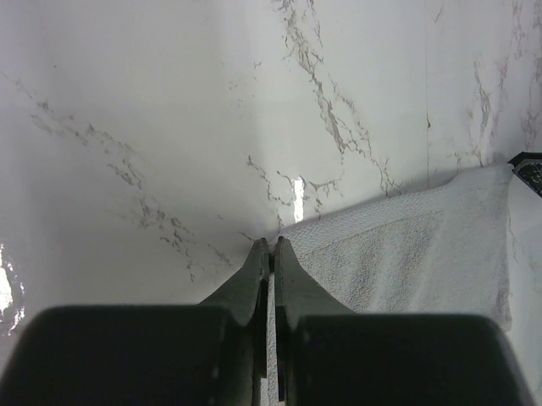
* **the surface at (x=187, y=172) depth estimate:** 5.2 inches
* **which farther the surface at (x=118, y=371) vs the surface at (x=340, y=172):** the surface at (x=340, y=172)
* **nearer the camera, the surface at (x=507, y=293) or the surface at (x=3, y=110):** the surface at (x=3, y=110)
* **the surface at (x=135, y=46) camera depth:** 4.6 inches
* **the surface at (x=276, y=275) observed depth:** 4.0 inches
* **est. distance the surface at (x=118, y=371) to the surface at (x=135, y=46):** 4.6 inches
